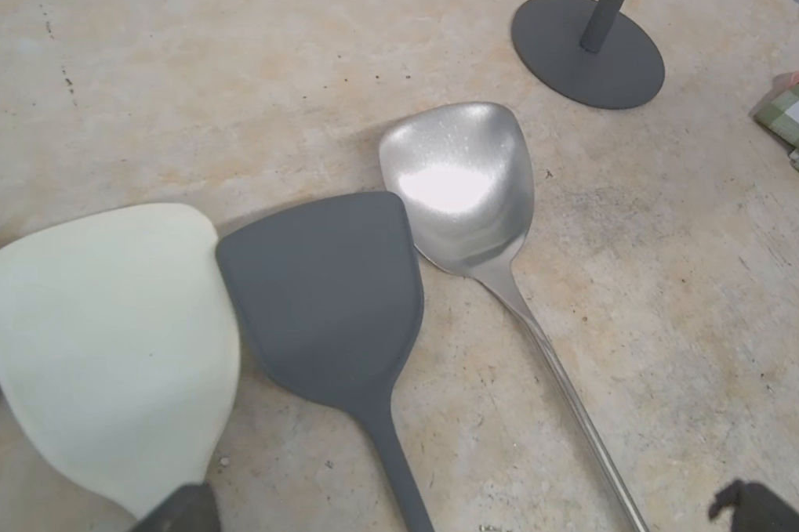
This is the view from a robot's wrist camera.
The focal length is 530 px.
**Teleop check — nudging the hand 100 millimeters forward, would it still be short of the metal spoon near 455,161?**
yes

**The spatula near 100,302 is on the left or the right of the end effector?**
left

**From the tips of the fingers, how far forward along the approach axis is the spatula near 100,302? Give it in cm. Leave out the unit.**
11.1

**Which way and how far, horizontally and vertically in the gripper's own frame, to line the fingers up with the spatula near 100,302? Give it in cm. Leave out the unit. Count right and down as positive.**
(-14.4, 4.3)

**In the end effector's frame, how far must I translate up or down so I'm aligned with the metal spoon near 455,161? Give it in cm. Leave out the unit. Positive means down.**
3.1

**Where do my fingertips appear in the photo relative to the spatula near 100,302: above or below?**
below

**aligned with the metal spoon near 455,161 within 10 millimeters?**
no

